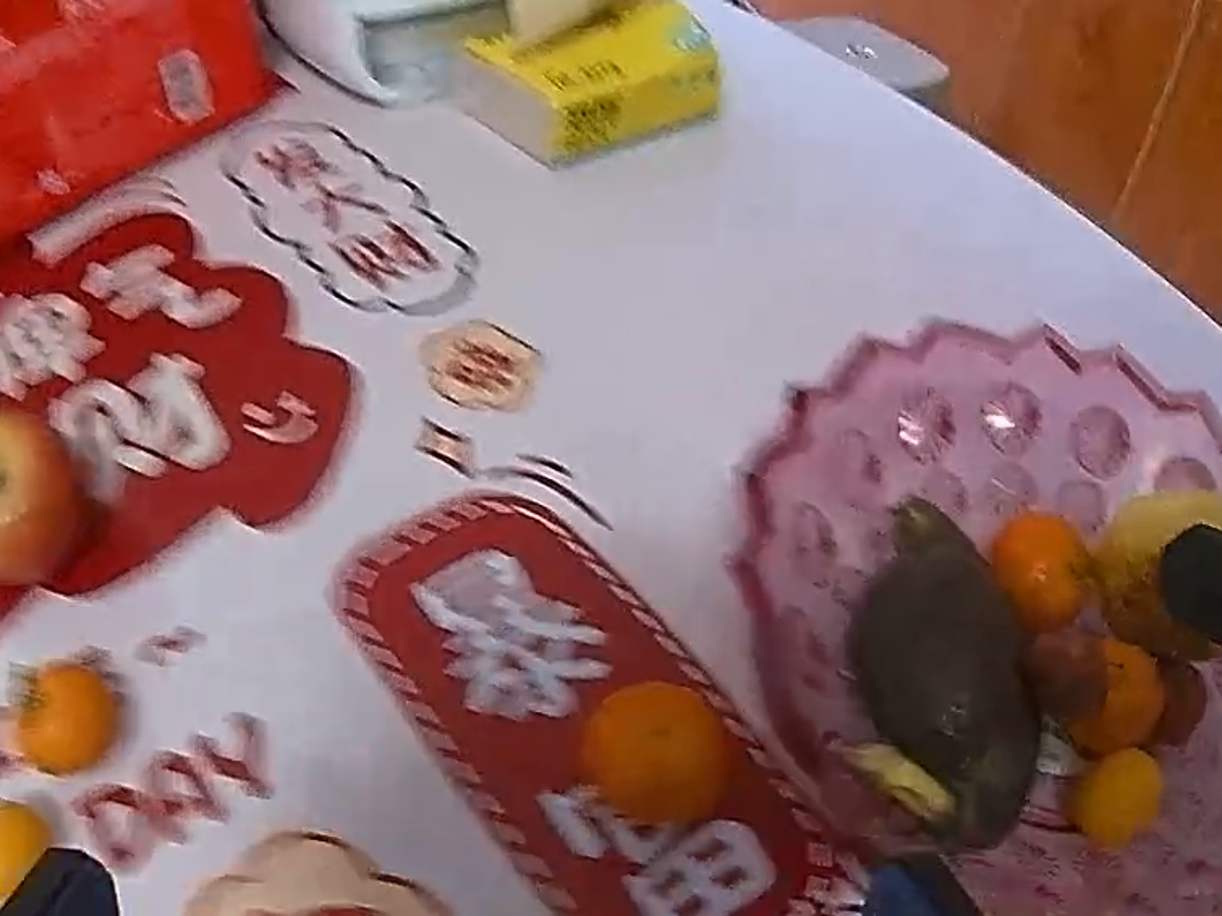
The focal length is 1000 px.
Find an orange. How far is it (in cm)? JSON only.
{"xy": [654, 754], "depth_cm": 29.3}
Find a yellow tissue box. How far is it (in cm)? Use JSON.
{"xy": [593, 84], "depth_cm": 50.2}
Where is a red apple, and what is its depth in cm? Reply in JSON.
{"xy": [5, 494], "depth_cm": 34.2}
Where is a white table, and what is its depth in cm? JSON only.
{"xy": [805, 275], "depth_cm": 47.4}
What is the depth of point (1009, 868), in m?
0.278
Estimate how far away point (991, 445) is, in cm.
35.7
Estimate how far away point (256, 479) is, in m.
0.402
